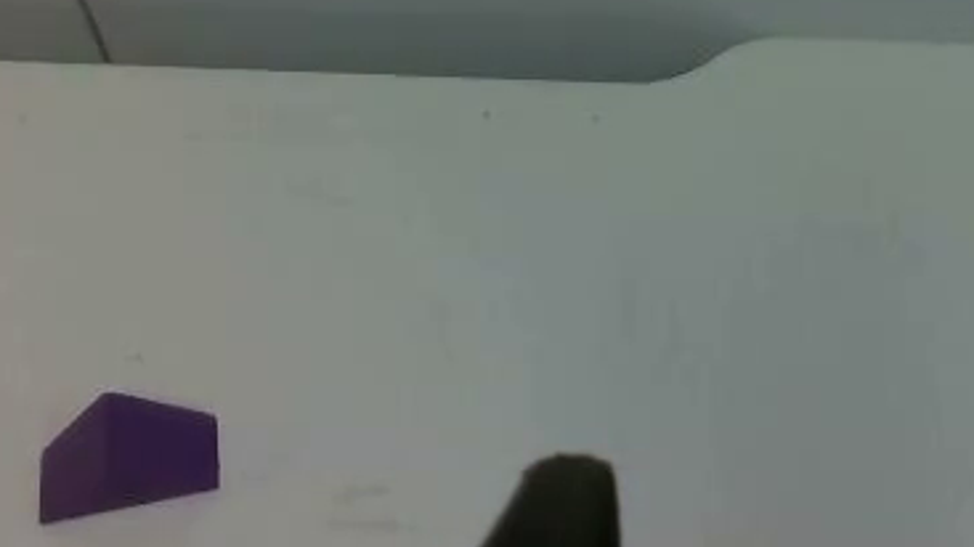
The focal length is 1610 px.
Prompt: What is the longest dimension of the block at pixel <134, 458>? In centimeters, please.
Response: 5.9 centimeters

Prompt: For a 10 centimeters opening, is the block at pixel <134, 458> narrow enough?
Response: yes

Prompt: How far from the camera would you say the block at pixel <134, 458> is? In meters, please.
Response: 0.547 meters

